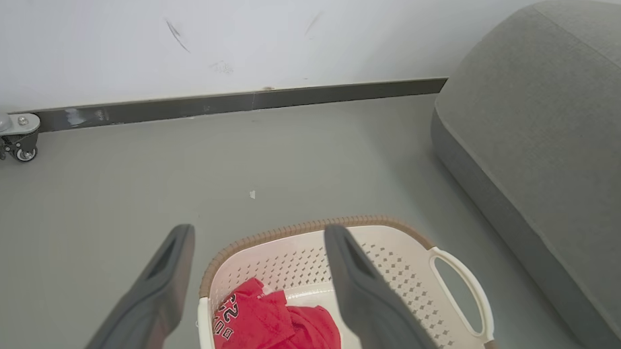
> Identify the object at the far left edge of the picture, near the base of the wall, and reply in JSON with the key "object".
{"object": "caster wheel"}
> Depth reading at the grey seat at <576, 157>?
47.4 centimetres
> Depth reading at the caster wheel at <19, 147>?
48.5 centimetres
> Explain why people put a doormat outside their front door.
A doormat lets people wipe dirt and moisture off their shoes before going inside.
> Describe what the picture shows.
An open gripper is above a white laundry basket with a red garment inside, on a grey floor beside a grey upholstered piece of furniture and a white wall.
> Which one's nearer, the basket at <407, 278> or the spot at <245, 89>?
the basket at <407, 278>
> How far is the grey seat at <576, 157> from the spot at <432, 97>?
50.6 centimetres
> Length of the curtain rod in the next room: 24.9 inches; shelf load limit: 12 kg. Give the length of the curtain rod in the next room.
The curtain rod in the next room is 24.9 inches long.
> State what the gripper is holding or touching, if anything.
Nothing; it is open
